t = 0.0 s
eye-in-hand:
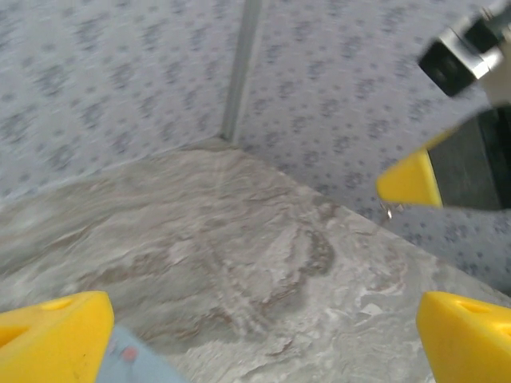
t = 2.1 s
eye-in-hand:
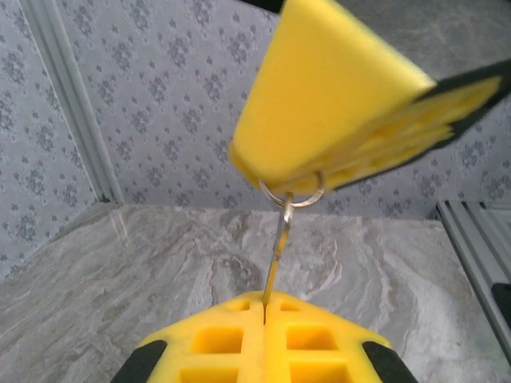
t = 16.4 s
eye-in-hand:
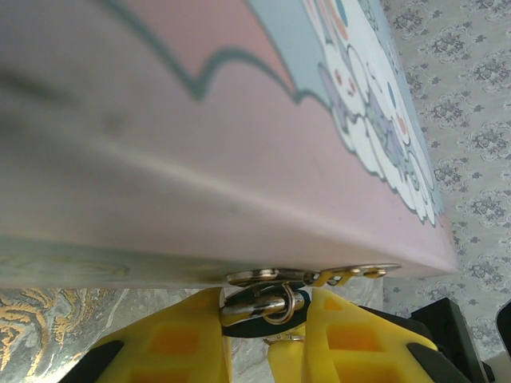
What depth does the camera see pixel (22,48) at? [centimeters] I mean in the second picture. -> The z-distance from the camera to pixel (22,48) is 55.4 cm.
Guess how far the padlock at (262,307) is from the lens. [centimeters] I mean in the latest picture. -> From where the picture was taken, the padlock at (262,307) is about 7.7 cm away.
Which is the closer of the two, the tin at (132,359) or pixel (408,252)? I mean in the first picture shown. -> The nearer to the camera, of the tin at (132,359) and pixel (408,252), is the tin at (132,359).
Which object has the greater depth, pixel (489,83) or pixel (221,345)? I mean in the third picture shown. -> When pixel (489,83) and pixel (221,345) are compared by camera distance, the farther is pixel (489,83).
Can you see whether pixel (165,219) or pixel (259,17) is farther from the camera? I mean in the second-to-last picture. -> Of pixel (165,219) and pixel (259,17), the one sitting further away is pixel (165,219).
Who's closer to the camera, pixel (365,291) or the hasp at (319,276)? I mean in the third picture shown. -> In the comparison between pixel (365,291) and the hasp at (319,276), the closer to the camera is the hasp at (319,276).
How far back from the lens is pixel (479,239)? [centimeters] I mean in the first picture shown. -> The distance between the lens and pixel (479,239) is 58.6 cm.
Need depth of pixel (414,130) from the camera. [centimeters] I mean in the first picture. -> Pixel (414,130) lies at roughly 59.4 cm from the camera.
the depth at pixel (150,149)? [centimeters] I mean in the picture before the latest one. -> Pixel (150,149) lies at roughly 67.5 cm from the camera.
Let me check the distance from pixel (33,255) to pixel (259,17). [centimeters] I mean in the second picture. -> Measured point to point, pixel (33,255) and pixel (259,17) are 55.9 cm apart.
